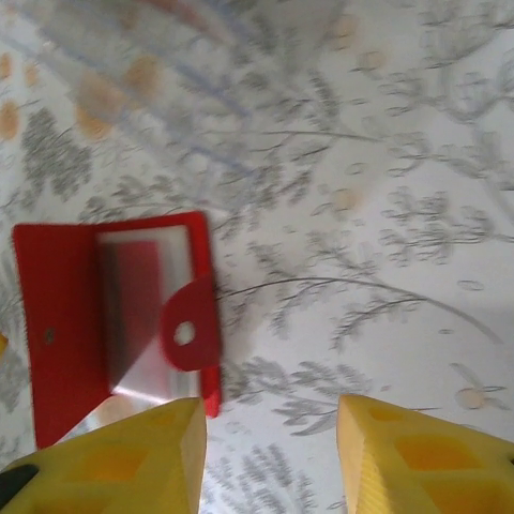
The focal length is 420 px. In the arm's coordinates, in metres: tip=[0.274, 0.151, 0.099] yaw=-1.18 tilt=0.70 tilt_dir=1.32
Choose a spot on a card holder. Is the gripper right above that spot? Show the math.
Card holder: at (62, 259)
Where the gripper would land: (392, 337)
Offset right in the picture ≈ -0.165 m
Offset up in the picture ≈ 0.031 m
Picture right, in the arm's axes = (cos(yaw), sin(yaw)) = (cos(-1.18), sin(-1.18)) = (0.381, -0.925)
Picture up, in the arm's axes = (-sin(yaw), cos(yaw)) = (0.925, 0.381)
Move = offset right × picture right + offset up × picture up = -0.165 × (0.381, -0.925) + 0.031 × (0.925, 0.381) = (-0.034, 0.164) m
New position = tip + move = (0.274, 0.151) + (-0.034, 0.164) = (0.240, 0.315) m
Distance to move = √((-0.034)² + 0.164²) = 0.167 m
Lined up (within 0.02 m)? 0.167 ≥ 0.02, so no
